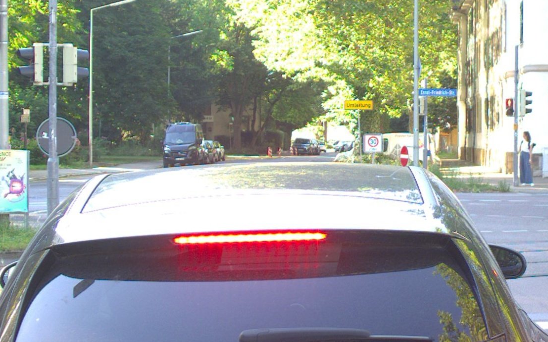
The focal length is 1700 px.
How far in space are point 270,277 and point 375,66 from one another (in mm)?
58720

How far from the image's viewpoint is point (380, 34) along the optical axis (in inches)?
2953

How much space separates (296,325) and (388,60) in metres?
59.2

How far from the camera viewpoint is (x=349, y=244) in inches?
160

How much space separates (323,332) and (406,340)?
0.19 m

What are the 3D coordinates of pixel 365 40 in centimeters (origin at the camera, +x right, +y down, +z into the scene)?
(341, -487, 6340)

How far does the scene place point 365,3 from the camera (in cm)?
6206

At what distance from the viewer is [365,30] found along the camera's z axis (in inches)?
2590

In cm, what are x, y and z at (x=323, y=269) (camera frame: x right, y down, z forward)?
(12, 23, 406)

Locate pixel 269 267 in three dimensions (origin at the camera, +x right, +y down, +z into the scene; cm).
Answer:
(-1, 23, 414)

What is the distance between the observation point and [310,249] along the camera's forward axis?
4.01m

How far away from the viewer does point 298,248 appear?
3934mm

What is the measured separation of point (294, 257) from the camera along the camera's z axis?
13.5ft

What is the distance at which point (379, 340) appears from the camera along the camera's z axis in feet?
12.7

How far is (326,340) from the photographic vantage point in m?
3.85
